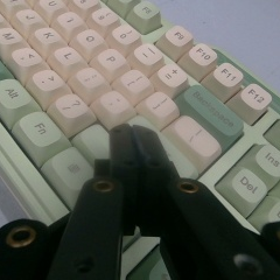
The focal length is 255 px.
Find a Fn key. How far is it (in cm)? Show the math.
Pixel: (40, 132)
Edges: (24, 117), (54, 155)
Size in the image = sqrt((54 - 24)^2 + (155 - 117)^2) = 48 px
True size ≈ 2.1 cm
Distance = focal length * true size / size in the image = 255 * 2.1 / 48 = 11.2 cm
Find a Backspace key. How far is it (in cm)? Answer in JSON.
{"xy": [208, 110], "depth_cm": 12.9}
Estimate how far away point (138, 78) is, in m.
0.135
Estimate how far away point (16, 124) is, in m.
0.111
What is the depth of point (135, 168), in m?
0.079
